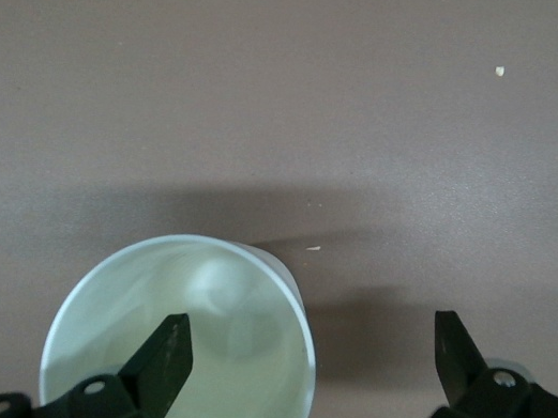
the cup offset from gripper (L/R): Left 0.03 m
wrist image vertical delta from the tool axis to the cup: Down 0.04 m
